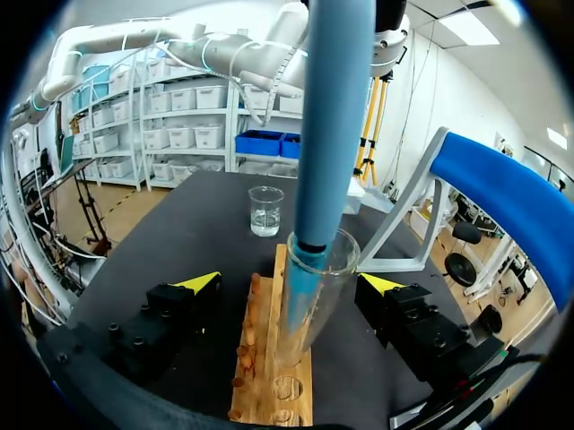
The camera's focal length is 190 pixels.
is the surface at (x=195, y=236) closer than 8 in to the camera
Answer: Nope.
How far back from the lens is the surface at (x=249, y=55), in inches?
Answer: 9.0 in.
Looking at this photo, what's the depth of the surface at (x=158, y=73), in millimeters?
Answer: 1219 mm.
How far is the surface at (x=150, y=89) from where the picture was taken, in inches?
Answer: 62.8 in.
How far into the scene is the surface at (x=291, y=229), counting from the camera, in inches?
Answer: 15.9 in.
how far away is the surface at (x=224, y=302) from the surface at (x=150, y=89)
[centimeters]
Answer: 283.4 cm.
